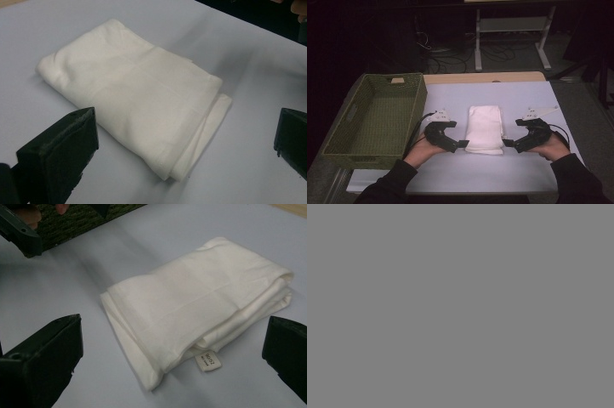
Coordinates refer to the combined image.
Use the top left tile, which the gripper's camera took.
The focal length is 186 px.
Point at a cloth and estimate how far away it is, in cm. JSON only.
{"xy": [134, 91], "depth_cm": 20.8}
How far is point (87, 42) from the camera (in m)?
0.23
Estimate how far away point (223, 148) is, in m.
0.21
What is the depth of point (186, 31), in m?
0.35
